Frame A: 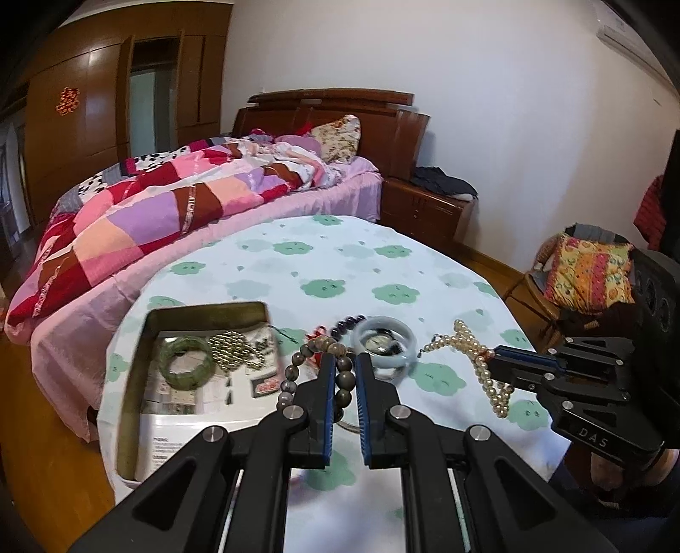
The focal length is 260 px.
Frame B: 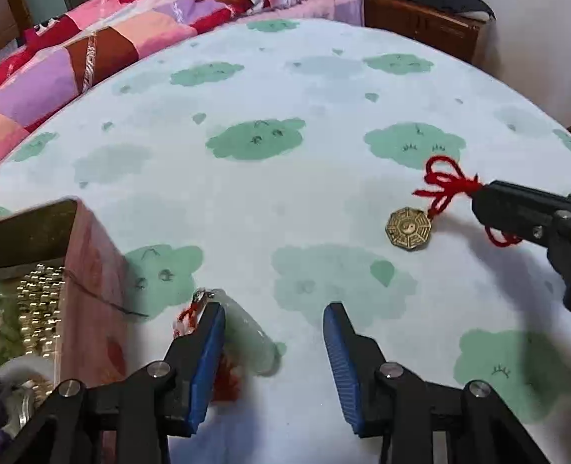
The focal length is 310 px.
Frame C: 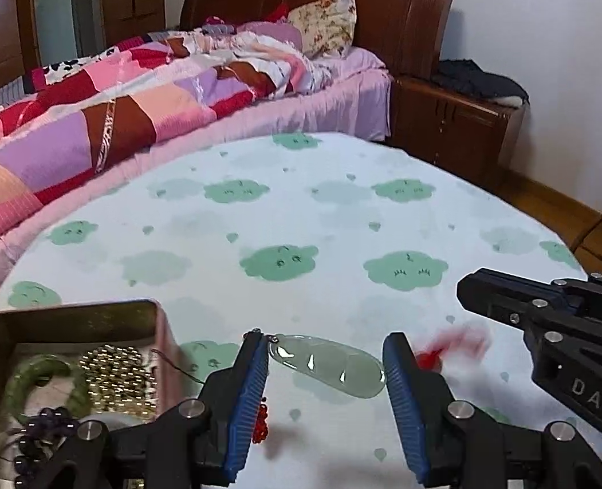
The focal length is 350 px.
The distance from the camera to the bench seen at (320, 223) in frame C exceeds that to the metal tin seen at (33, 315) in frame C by 0.14 m.
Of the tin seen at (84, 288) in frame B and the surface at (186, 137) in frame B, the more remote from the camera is the surface at (186, 137) in frame B.
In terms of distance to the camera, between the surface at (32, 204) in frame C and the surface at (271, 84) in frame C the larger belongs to the surface at (271, 84) in frame C.
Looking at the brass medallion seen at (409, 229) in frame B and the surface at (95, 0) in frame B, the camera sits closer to the brass medallion seen at (409, 229) in frame B.
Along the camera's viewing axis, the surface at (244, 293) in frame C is 0.28 m out.
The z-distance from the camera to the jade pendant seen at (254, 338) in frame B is 0.12 m.
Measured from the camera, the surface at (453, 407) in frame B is 0.06 m away.
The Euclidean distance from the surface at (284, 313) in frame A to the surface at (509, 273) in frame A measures 1.80 m.
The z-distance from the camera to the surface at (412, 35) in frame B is 1.04 m.
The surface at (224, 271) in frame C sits 0.29 m from the camera.
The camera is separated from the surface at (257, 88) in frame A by 2.10 m.
